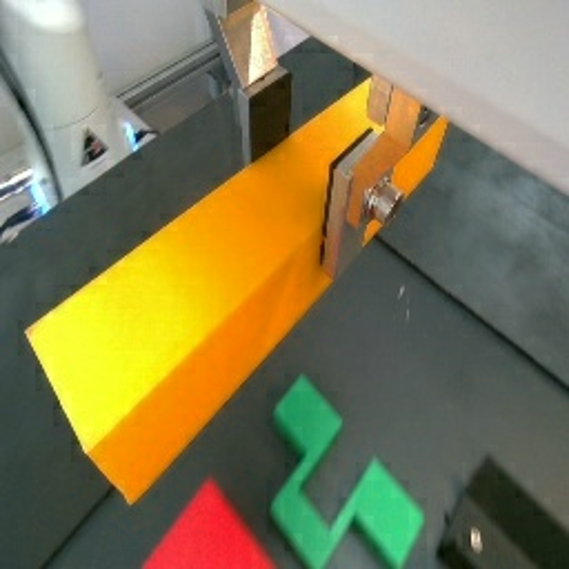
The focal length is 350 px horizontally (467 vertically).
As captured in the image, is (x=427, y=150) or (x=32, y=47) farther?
(x=32, y=47)

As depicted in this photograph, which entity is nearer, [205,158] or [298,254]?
[298,254]

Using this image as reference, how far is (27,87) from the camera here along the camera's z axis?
1.267 feet

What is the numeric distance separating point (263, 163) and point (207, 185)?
274 mm

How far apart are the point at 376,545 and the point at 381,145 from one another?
30.9 centimetres

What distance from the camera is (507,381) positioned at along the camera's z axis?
430 mm

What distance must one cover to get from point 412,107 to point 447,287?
436 mm

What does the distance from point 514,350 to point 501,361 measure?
0.026 m

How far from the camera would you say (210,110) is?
418 mm

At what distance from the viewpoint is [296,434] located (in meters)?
0.366

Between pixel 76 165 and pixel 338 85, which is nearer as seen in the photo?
pixel 76 165

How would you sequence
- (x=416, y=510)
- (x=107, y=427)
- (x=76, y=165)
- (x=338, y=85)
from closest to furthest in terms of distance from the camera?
(x=107, y=427) → (x=416, y=510) → (x=76, y=165) → (x=338, y=85)

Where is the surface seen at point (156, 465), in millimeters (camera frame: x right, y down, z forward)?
(-42, 47, 121)

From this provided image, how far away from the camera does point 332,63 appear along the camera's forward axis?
61.1 centimetres

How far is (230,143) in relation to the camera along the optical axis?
17.00 inches

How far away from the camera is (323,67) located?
604 mm

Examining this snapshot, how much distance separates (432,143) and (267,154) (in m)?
0.107

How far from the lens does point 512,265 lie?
0.449m

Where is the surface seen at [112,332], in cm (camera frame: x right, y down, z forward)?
(-5.3, 1.1, 11.1)

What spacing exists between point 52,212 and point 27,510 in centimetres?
20.9

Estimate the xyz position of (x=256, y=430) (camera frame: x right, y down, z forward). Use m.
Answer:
(-0.024, 0.123, 0.398)

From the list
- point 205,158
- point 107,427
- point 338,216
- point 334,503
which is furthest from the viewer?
point 205,158

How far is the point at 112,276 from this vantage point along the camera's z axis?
0.122 m
